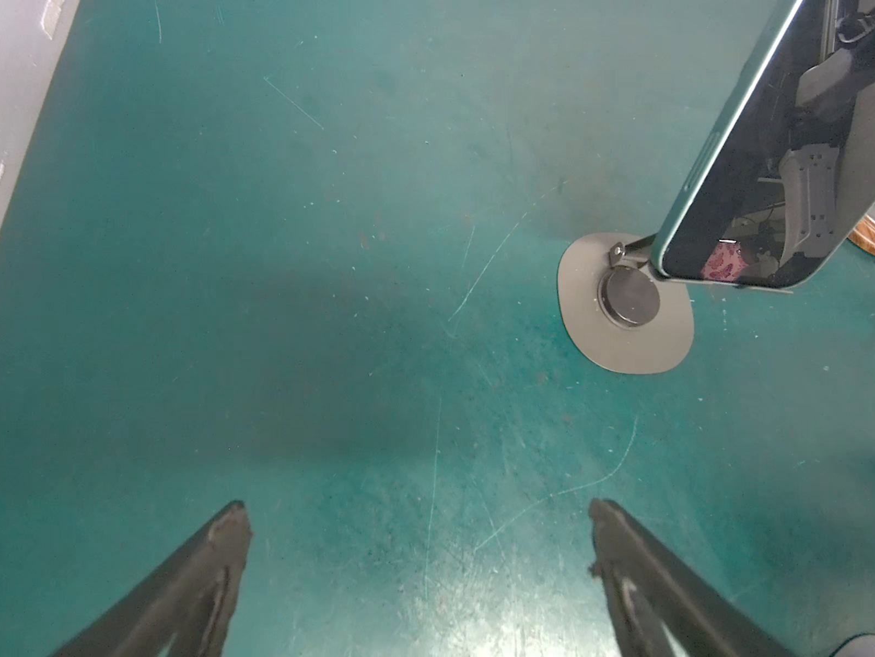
fingertips—the phone distance (centimetres)? Just the number.
18.0
Is the gray stand seen at [624, 311] leftward or rightward of the gripper?
right
How far forward must the end effector still travel before its fingertips draw even with the gray stand seen at [624, 311] (centimetres)? Just the number.
12.8
